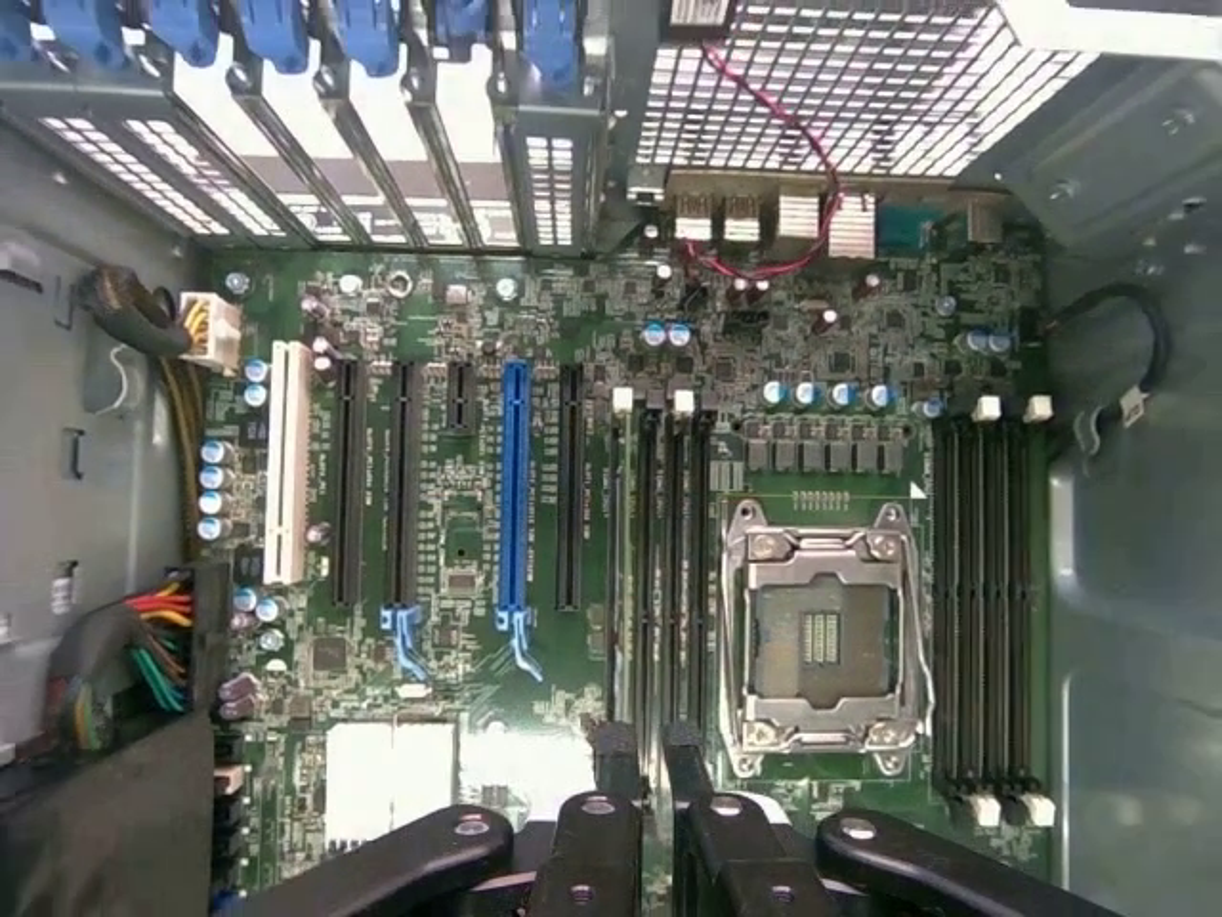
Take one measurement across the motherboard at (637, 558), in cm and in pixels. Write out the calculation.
Physical span: about 31.0 cm
Edges: (233, 566), (1043, 550)
Span in the image = sqrt((1043 - 233)^2 + (566 - 550)^2) = 810 px
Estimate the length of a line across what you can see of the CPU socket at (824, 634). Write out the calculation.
Physical span: about 8.4 cm
Edges: (823, 529), (826, 752)
Span in the image = sqrt((826 - 823)^2 + (752 - 529)^2) = 223 px
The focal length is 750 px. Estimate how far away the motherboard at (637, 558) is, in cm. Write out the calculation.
Depth = focal length * physical span / span in the image = 750 * 31.0 / 810 = 28.7 cm
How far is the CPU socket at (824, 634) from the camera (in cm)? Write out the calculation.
Depth = focal length * physical span / span in the image = 750 * 8.4 / 223 = 28.3 cm
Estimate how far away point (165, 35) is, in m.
0.17
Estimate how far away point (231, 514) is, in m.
0.28
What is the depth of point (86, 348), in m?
0.23
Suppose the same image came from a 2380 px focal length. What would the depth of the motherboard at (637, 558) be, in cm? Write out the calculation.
Depth = focal length * physical span / span in the image = 2380 * 31.0 / 810 = 91.1 cm
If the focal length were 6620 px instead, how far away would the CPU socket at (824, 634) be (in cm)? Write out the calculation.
Depth = focal length * physical span / span in the image = 6620 * 8.4 / 223 = 249.4 cm
